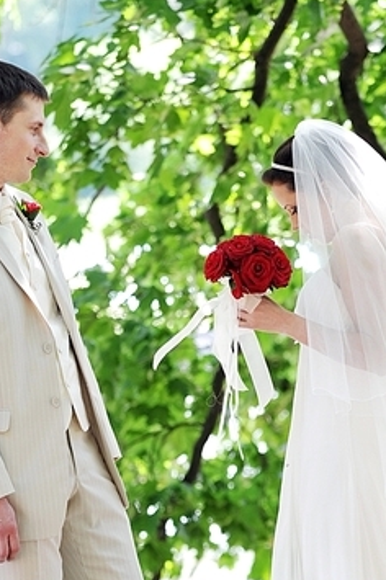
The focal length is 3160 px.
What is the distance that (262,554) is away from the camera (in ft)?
45.4

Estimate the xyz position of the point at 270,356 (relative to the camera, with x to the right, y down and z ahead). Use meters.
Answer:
(0.37, 0.32, 14.94)

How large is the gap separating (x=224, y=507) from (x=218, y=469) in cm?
67

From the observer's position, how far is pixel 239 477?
14189 millimetres

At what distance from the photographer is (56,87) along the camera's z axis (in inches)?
531

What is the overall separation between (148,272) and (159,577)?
1669 mm

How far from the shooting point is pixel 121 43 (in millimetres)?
13234

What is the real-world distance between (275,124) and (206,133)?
753 millimetres

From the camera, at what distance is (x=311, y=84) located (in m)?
13.7

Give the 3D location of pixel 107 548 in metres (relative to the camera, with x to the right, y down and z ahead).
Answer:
(-0.22, 0.65, 7.97)

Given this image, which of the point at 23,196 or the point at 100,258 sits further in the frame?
the point at 100,258

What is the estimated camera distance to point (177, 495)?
531 inches

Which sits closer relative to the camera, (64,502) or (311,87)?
(64,502)

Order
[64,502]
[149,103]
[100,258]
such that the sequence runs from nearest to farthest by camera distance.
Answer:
1. [64,502]
2. [149,103]
3. [100,258]

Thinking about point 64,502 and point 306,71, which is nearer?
point 64,502

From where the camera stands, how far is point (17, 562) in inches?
297

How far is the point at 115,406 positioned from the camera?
14030mm

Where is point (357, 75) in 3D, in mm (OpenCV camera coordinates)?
(715, -931, 13776)

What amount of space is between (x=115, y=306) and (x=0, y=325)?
6.67 m

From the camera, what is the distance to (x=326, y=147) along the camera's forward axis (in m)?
7.98

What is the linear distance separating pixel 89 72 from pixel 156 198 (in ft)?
5.22

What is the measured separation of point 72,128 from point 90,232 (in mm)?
1747

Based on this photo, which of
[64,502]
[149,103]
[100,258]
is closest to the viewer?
[64,502]
